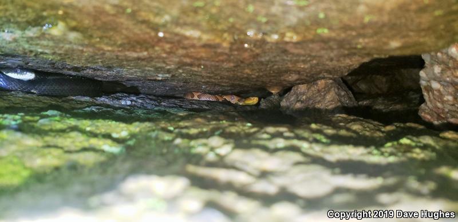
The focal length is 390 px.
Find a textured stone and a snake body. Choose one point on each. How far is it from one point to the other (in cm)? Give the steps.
Textured stone: at (318, 96), depth ≈ 57.6 cm
Snake body: at (221, 98), depth ≈ 69.3 cm
Gap across the image ≈ 14.3 cm
Depth gap = 69.3 - 57.6 = 11.7 cm
Total distance = √(gap across the image² + depth gap²) = √(14.3² + 11.7²) = 18.5 cm
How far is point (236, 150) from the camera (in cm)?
37.2
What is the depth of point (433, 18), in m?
0.35
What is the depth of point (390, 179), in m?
0.35
